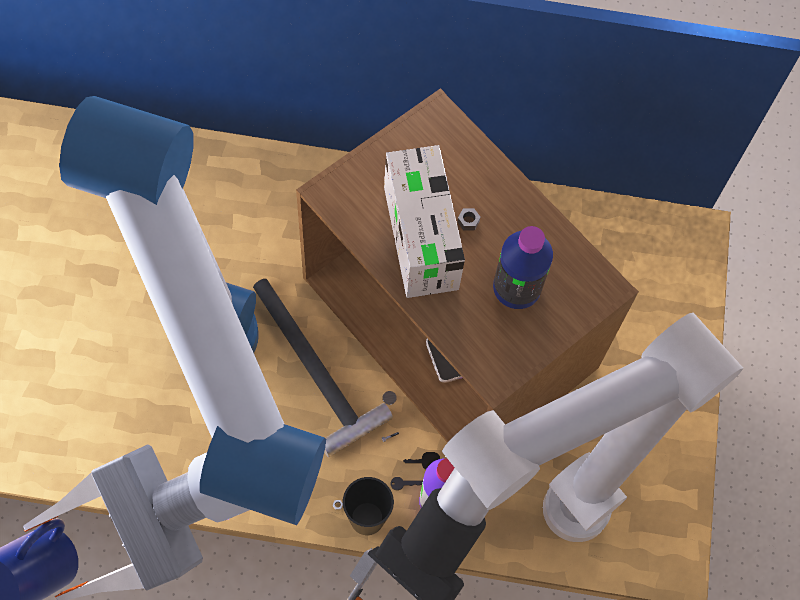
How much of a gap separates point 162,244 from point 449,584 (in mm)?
489

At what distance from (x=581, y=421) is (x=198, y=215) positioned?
2.845 feet

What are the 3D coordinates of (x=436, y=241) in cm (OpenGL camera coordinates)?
(4.5, 7.2, -155.1)

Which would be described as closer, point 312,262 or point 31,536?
point 31,536

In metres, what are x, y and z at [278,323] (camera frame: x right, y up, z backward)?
(-0.182, -0.035, -1.890)

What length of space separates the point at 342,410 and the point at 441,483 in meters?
0.228

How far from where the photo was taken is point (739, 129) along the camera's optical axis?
1.976 metres

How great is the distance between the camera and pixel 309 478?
126.1 cm

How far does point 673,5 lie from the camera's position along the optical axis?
9.866 ft

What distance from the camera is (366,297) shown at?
1.923m

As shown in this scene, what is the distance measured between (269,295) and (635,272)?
0.567 meters

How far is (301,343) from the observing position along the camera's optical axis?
1871mm

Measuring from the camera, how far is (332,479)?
1818 mm

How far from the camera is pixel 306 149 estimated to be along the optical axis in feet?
6.663

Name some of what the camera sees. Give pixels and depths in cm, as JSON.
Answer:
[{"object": "hammer", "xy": [322, 377], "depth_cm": 185.2}, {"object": "key", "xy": [425, 459], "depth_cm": 183.1}]

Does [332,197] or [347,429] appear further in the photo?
[347,429]

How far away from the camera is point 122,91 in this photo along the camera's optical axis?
216.6 cm

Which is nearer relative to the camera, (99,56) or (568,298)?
(568,298)
